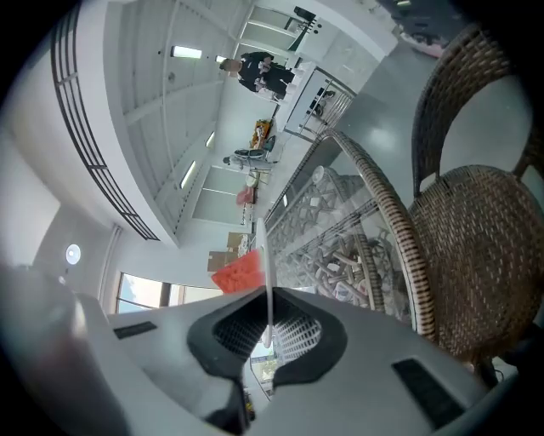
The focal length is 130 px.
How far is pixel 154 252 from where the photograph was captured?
304.3cm

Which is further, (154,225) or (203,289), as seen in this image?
(203,289)

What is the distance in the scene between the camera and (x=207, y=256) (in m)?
3.696

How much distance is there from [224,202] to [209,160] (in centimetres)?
246.5

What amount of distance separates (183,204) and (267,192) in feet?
9.756

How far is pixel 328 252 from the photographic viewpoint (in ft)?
0.585

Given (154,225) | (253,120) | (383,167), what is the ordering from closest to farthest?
(383,167) → (154,225) → (253,120)

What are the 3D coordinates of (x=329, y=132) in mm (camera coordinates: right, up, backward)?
(96, 149, -180)

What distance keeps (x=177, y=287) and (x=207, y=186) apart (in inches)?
155.53

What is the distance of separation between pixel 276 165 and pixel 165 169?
2822mm

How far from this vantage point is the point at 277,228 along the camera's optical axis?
1.200 feet

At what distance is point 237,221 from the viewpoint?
4.689 m

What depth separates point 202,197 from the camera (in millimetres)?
4668

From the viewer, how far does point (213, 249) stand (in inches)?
151.89

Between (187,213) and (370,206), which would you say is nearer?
(370,206)

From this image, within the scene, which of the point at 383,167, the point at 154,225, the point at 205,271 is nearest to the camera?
the point at 383,167

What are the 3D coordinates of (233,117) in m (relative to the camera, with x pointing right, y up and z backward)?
(-1.679, 4.461, -4.550)

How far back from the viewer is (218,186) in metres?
5.162

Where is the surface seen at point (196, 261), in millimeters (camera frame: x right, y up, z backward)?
(-2307, -1210, -3518)

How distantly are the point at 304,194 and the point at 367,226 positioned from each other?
151mm

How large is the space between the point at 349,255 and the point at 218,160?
682.3cm

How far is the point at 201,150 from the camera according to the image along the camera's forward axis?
413.1cm

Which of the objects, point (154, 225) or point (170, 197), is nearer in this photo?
point (154, 225)
